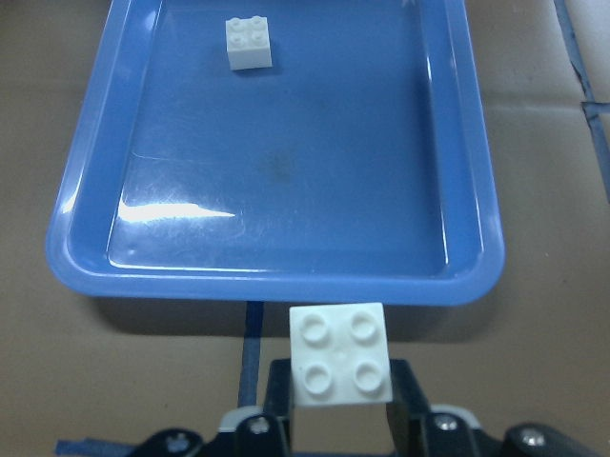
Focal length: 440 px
How far back from the lens is the spot at <142, 392> in cm? No need to be exact.

25

Taking depth into account, what's the distance between the spot at <228, 63> and the spot at <84, 168> in cm? No need to be exact.

14

What distance is the spot at <84, 168> from the camera at in cm? No need to be exact.

28

What is the direct line distance between the spot at <142, 392> and the spot at <298, 200> in cm? No need to be exact.

15

Which of the spot at <228, 63> and the spot at <24, 400> is at the front, depth-wise?

spot at <24, 400>

I want to know how far the spot at <142, 160> is from the camera. In cm, please. No need to be exact.

31

